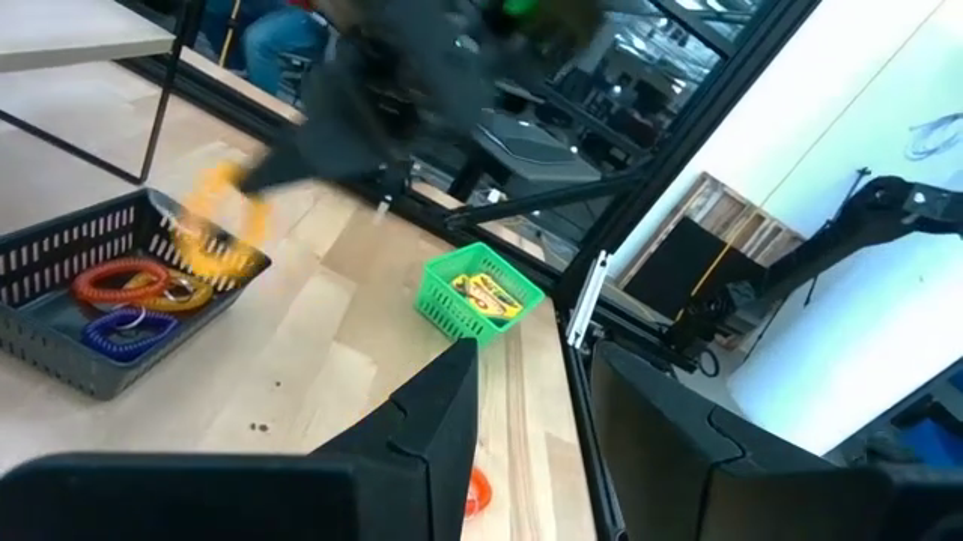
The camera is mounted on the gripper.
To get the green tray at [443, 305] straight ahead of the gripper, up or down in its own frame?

down

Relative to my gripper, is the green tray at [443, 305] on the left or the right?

left

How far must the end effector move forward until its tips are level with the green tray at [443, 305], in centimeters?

39.8

